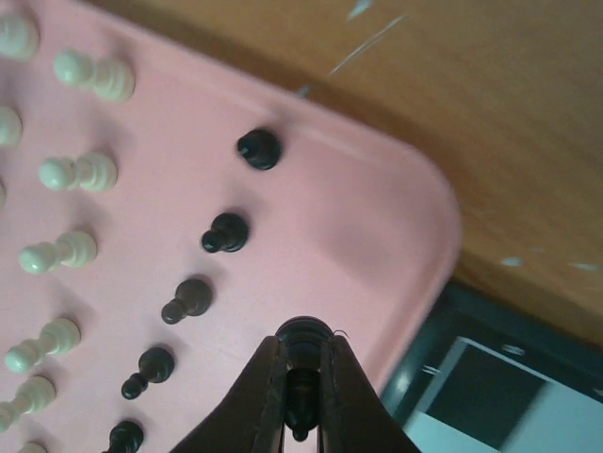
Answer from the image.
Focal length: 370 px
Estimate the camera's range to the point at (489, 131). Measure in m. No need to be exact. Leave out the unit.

0.13

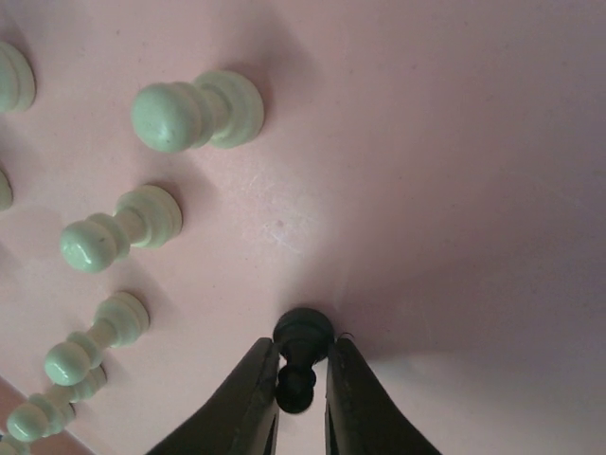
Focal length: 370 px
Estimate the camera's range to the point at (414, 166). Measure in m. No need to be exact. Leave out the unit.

0.07

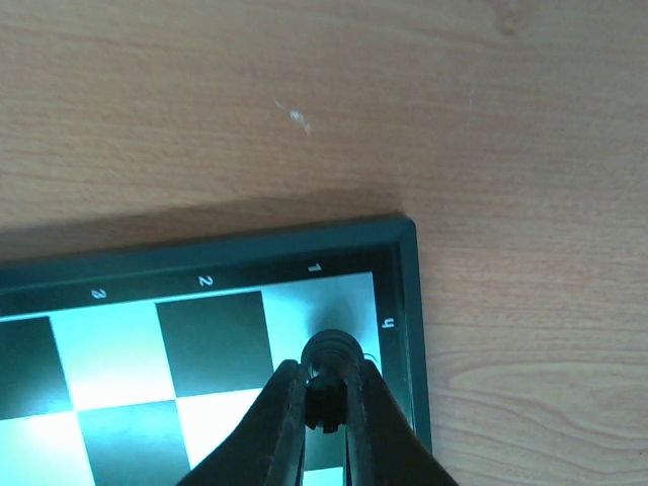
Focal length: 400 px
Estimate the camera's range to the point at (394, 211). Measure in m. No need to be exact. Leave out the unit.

0.13

